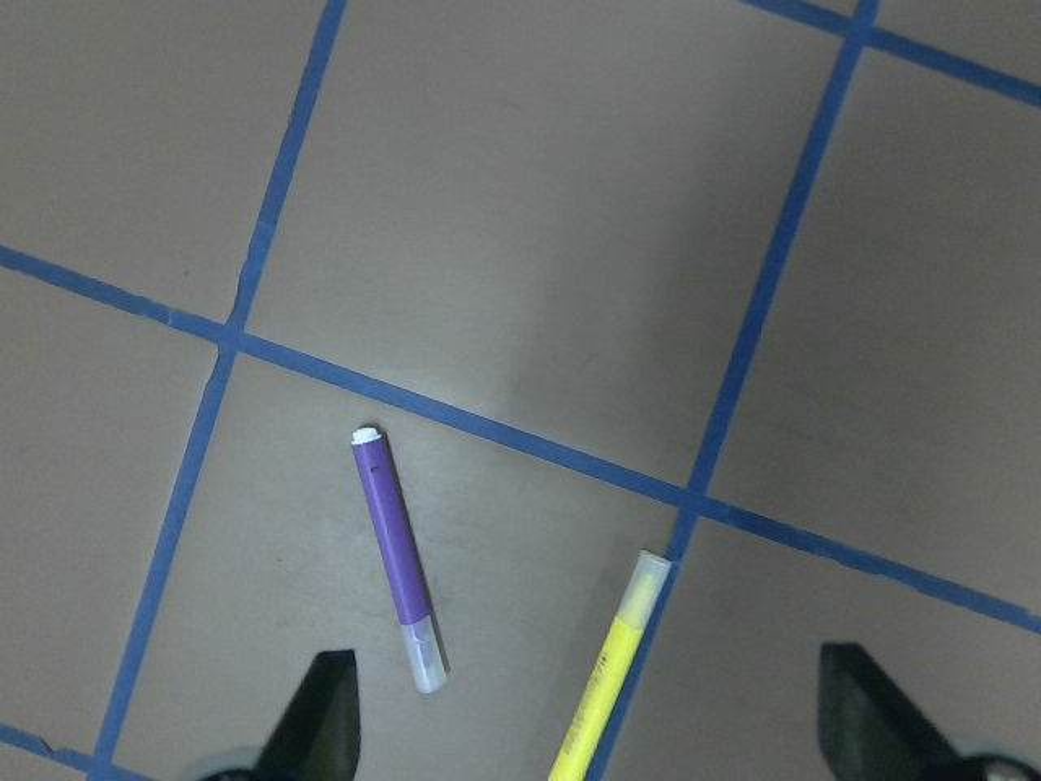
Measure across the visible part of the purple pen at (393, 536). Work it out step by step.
Physical span ~ 13.7 cm
Edges: (365, 428), (435, 691)
Apparent span = sqrt((435 - 365)**2 + (691 - 428)**2) = 272 px
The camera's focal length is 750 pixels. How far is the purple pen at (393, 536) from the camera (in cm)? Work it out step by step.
Depth = focal length * physical span / apparent span = 750 * 13.7 / 272 = 37.8 cm
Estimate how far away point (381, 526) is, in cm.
36.9
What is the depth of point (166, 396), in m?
0.376
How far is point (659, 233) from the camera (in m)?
0.365
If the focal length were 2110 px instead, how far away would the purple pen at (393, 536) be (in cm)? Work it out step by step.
Depth = focal length * physical span / apparent span = 2110 * 13.7 / 272 = 106.3 cm
